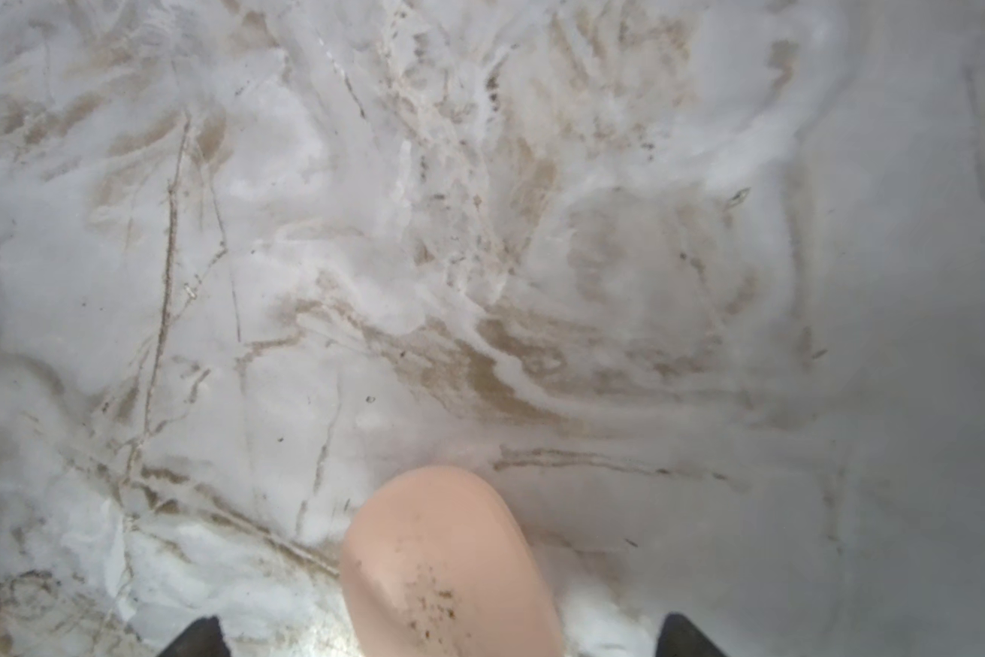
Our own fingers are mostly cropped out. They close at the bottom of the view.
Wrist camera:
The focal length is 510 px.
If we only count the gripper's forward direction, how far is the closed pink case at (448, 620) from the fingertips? 9 mm
